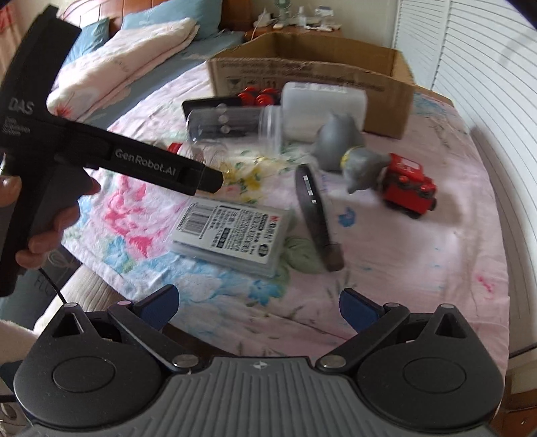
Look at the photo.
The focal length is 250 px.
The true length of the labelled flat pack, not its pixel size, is 84 millimeters.
